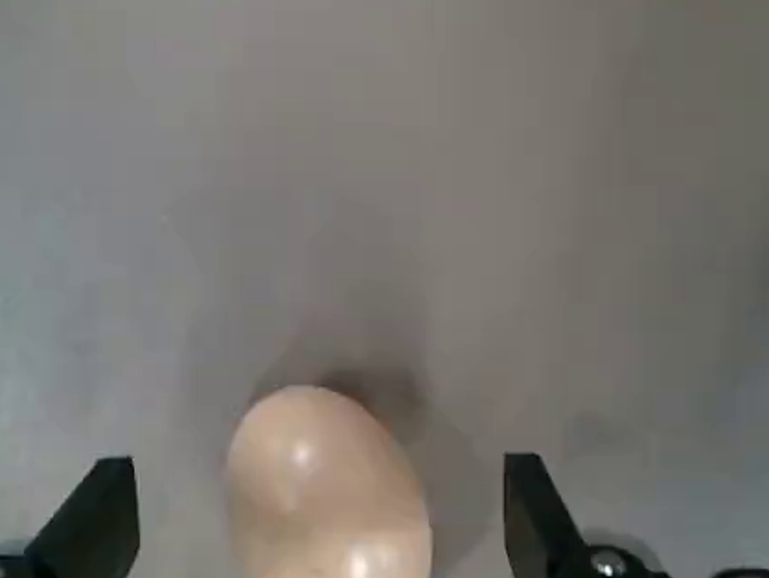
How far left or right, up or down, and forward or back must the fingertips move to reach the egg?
Approximately 0.0 in to the right, 0.2 in down and 0.5 in back.

